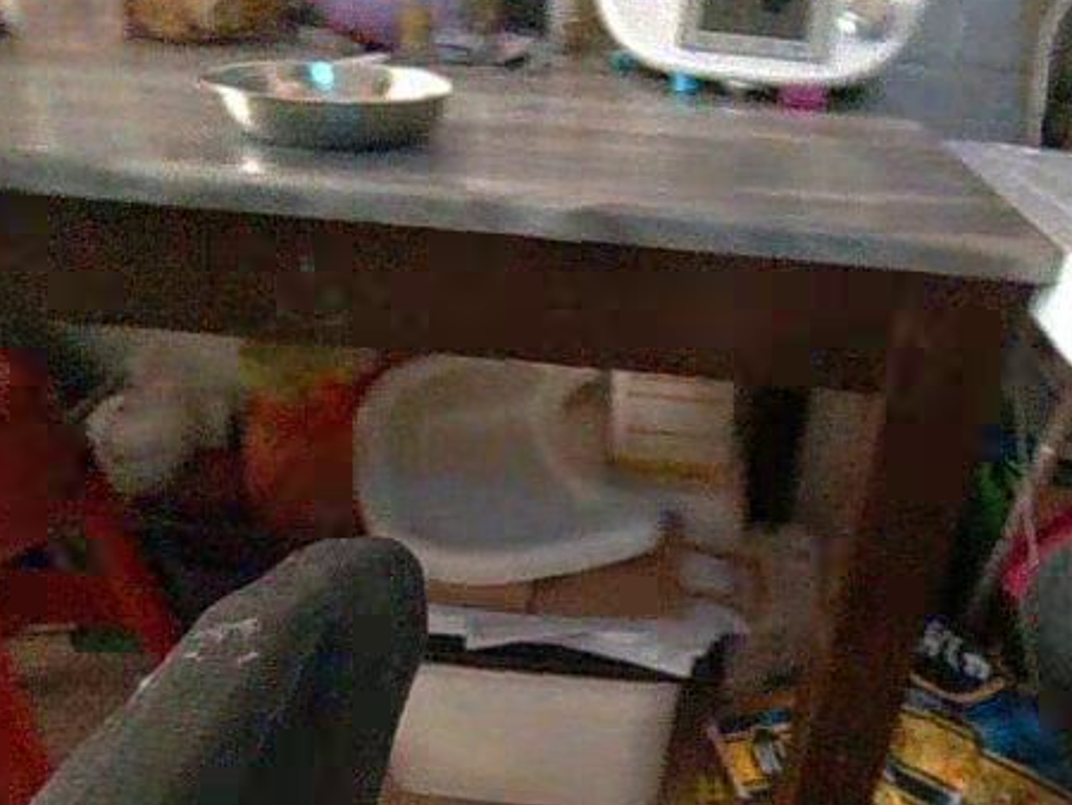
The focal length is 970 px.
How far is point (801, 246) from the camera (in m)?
0.463
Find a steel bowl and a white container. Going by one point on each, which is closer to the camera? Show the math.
Steel bowl: at (358, 103), depth ≈ 48.8 cm
White container: at (484, 734), depth ≈ 91.5 cm
Depths: 48.8 < 91.5
Answer: steel bowl
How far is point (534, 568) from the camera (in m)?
0.902
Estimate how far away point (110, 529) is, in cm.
87.7
